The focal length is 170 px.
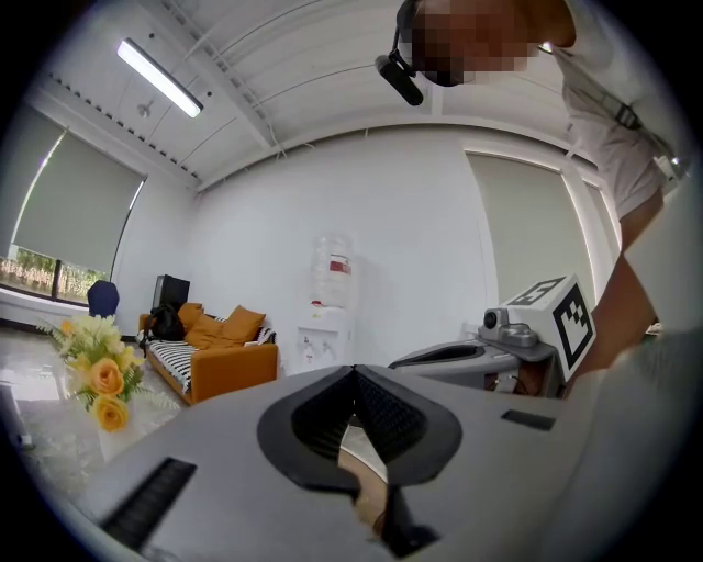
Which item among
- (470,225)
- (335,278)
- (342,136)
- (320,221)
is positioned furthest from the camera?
(342,136)

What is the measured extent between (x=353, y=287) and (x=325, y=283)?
0.276 m

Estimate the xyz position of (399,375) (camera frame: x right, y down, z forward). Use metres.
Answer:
(0.028, 0.057, 0.089)

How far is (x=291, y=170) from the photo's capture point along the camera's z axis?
171.2 centimetres

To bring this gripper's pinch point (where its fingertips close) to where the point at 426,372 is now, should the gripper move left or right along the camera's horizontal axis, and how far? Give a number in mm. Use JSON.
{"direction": "right", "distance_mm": 49}

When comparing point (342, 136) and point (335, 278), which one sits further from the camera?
point (342, 136)

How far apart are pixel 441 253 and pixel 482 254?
0.318 metres

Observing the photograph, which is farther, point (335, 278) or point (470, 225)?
point (470, 225)

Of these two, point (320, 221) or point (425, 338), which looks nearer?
point (425, 338)

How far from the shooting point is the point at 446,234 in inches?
43.45

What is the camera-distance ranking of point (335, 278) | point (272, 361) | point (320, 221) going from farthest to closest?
point (320, 221)
point (272, 361)
point (335, 278)

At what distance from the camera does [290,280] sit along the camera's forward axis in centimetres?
136.0

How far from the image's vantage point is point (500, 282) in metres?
1.007

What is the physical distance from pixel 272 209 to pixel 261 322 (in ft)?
3.920

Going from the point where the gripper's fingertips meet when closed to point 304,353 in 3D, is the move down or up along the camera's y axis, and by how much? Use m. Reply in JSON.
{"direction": "down", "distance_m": 0.366}

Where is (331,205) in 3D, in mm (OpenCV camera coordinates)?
(-192, -677, 1421)

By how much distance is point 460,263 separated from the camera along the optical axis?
1.035 m

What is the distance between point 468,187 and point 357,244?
1.081 metres

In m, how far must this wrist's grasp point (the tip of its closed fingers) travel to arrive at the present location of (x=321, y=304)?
0.888

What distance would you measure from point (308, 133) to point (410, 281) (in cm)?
201.9

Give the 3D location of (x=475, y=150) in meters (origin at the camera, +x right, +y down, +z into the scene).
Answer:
(1.352, -1.431, 1.294)

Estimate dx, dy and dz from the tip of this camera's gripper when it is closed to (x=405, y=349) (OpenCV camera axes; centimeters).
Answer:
(34.4, 40.5, 90.6)

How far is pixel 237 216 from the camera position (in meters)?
1.810

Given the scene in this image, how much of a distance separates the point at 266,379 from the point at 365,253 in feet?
4.134

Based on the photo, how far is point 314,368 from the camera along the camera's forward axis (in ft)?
2.779

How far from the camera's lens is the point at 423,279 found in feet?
3.560

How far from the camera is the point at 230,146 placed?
1.696 meters
